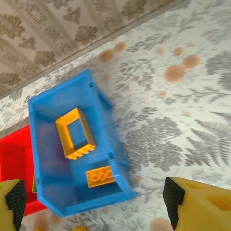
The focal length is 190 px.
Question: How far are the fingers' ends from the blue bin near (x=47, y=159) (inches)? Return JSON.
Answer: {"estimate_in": 11.6}

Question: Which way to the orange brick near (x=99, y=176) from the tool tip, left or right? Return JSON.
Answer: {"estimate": "right"}

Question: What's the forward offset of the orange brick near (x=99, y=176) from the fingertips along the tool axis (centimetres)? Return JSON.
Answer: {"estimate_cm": 21.9}

